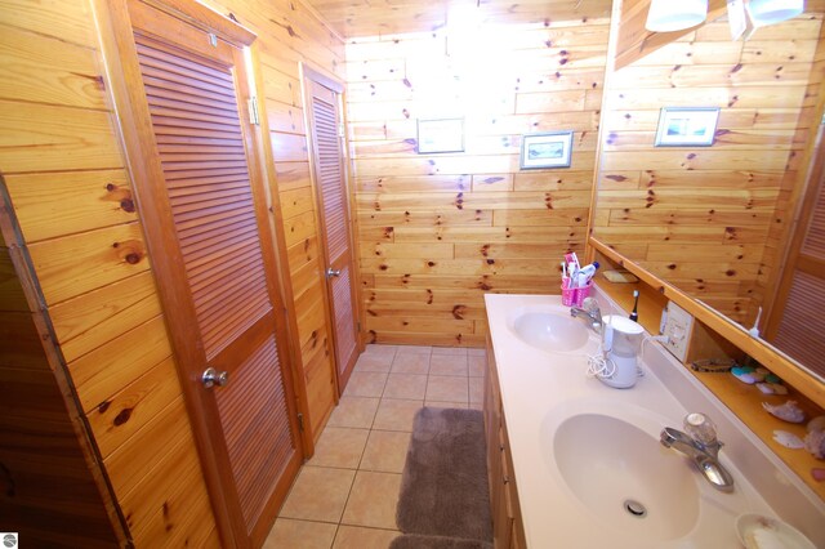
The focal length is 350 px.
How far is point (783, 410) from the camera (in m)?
0.90
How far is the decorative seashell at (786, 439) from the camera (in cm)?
84.0
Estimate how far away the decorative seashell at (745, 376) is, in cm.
107.1
